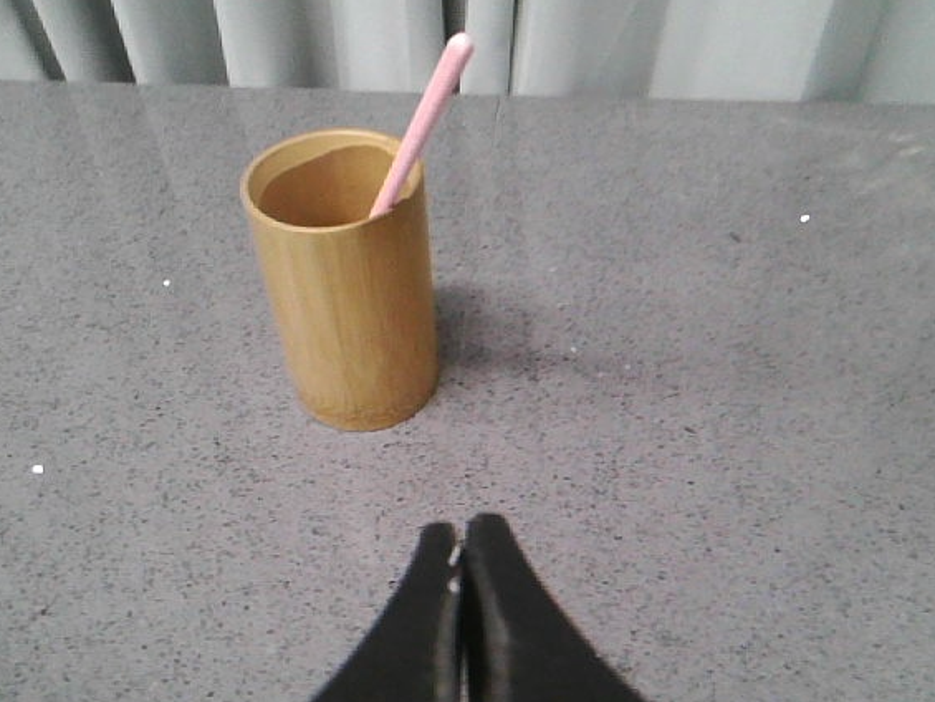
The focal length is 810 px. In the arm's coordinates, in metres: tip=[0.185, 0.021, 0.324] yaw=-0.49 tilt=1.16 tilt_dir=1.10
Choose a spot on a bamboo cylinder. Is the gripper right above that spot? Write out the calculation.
Bamboo cylinder: at (345, 277)
Going straight down, the gripper lands: below the picture
Gap right in the picture ≈ -0.059 m
Gap up in the picture ≈ 0.211 m
Picture right, in the arm's axes = (cos(yaw), sin(yaw)) = (cos(-0.49), sin(-0.49)) = (0.882, -0.471)
Picture up, in the arm's axes = (-sin(yaw), cos(yaw)) = (0.471, 0.882)
Move = gap right × picture right + gap up × picture up = -0.059 × (0.882, -0.471) + 0.211 × (0.471, 0.882) = (0.047, 0.214) m
Target = tip + move = (0.185, 0.021) + (0.047, 0.214) = (0.232, 0.235) m
Length of the move = √(0.047² + 0.214²) = 0.219 m
Lined up (within 0.02 m)? 0.219 ≥ 0.02, so no
